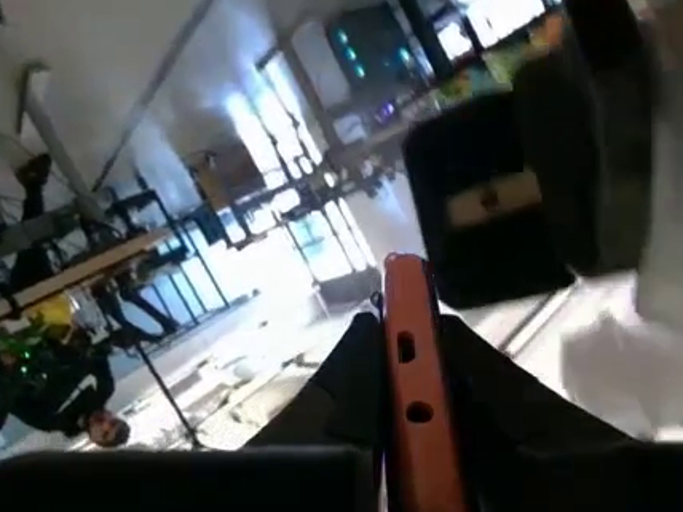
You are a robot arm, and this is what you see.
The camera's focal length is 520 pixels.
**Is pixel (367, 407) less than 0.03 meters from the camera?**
no

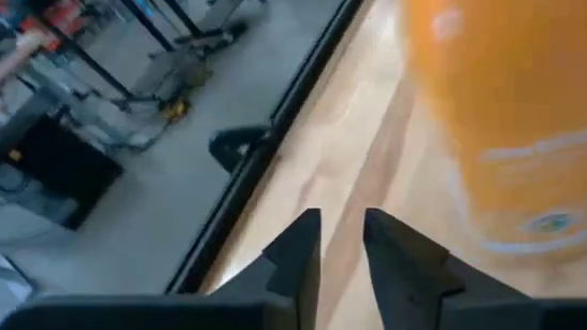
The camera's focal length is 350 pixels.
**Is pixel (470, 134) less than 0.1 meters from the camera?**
no

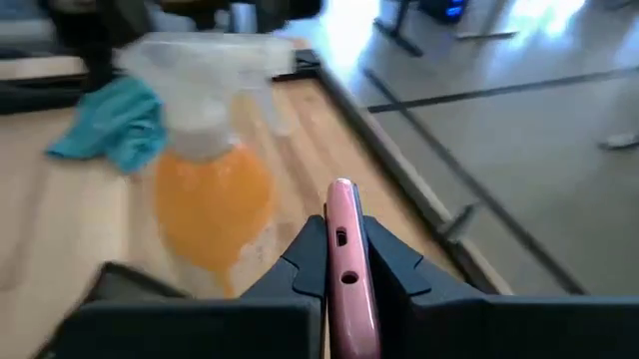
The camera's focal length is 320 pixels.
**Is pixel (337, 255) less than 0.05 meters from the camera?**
no

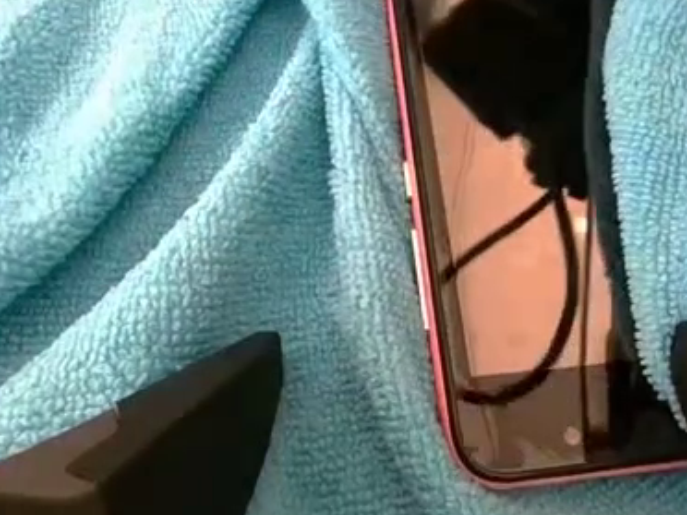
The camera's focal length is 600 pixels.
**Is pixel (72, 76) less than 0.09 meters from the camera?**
no

